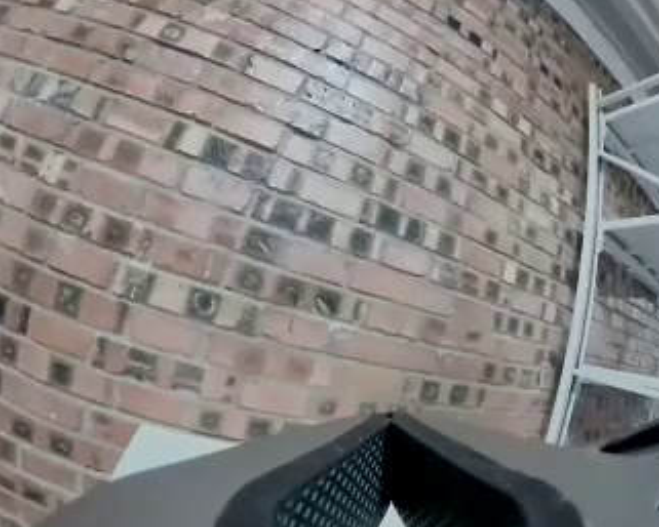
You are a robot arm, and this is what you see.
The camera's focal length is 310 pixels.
1. is the surface at (x=491, y=351) nearer to camera compared to the surface at (x=313, y=97)
No.
2. Is the gap between the camera and the surface at (x=288, y=83) smaller than 970 mm?
Yes.
3. i need the depth for the surface at (x=360, y=132)
Give it in mm.
578 mm.
4. depth from camera for the surface at (x=204, y=173)
Give it in mm.
502 mm.
5. Range to the surface at (x=292, y=183)? Give it in mm.
540 mm.
6. The surface at (x=255, y=179) — depth? Give it in mm.
524 mm.
